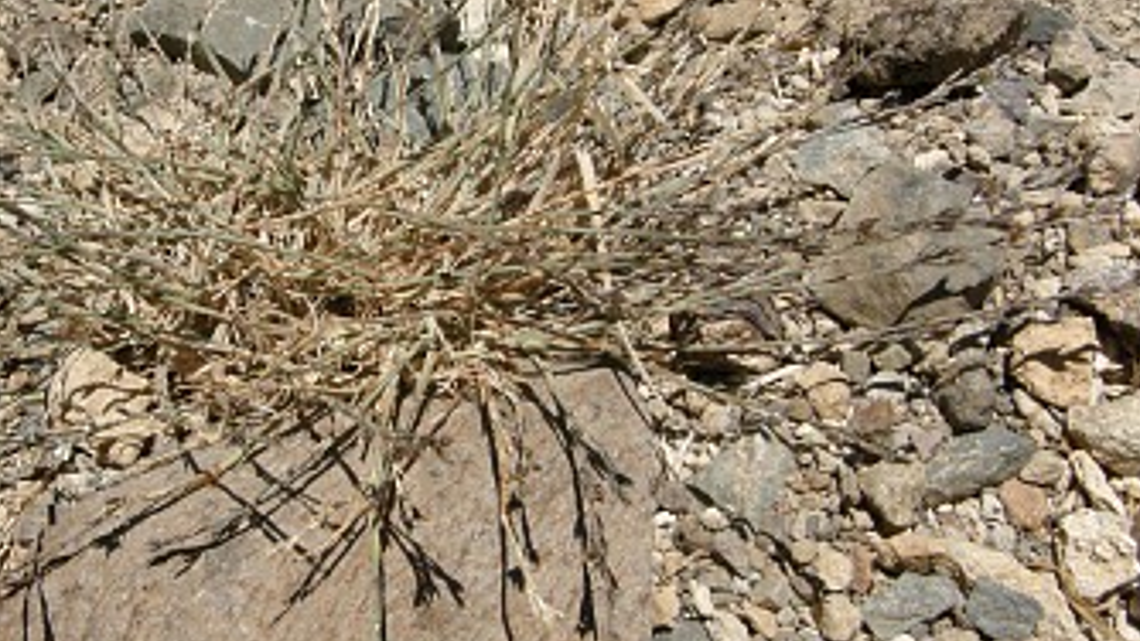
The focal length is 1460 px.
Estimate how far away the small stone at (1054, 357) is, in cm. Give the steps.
Edge pixels: (1066, 315), (1066, 410)
Physical size ≈ 3.7 cm
Apparent size = 410 - 315 = 95 px
Distance from the camera = focal length × physical size / apparent size = 1460 × 3.7 / 95 = 56.9 cm
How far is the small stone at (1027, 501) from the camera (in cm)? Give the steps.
Edge pixels: (1022, 481), (1022, 530)
Physical size ≈ 1.8 cm
Apparent size = 530 - 481 = 49 px
Distance from the camera = focal length × physical size / apparent size = 1460 × 1.8 / 49 = 53.6 cm
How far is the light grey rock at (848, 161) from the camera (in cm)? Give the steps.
Edge pixels: (791, 157), (893, 157)
Physical size ≈ 4.5 cm
Apparent size = 893 - 791 = 102 px
Distance from the camera = focal length × physical size / apparent size = 1460 × 4.5 / 102 = 64.4 cm
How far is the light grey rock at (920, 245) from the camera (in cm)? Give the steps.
Edge pixels: (814, 265), (1006, 264)
Physical size ≈ 7.7 cm
Apparent size = √((1006 - 814)² + (265 - 264)²) = 192 px
Distance from the camera = focal length × physical size / apparent size = 1460 × 7.7 / 192 = 58.6 cm
